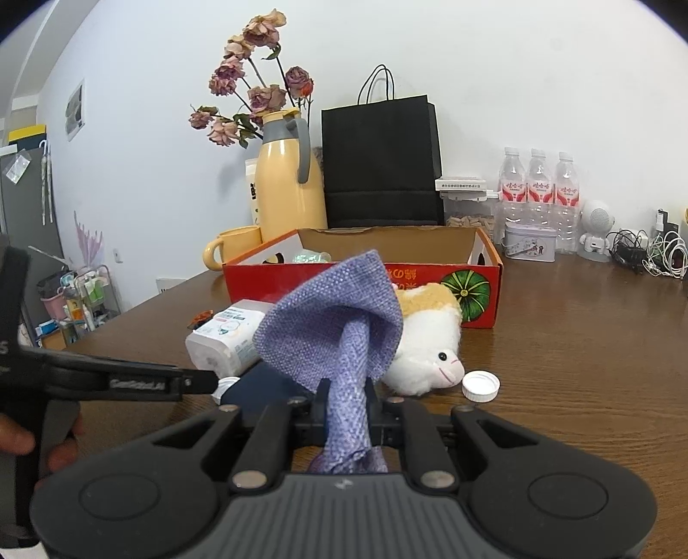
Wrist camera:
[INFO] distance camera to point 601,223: 50.1 centimetres
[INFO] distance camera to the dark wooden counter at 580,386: 21.4 centimetres
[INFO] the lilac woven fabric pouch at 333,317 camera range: 14.2 centimetres
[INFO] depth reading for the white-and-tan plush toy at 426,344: 23.0 centimetres
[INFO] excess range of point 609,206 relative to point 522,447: 42.9 centimetres
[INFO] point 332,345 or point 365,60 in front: Point 332,345
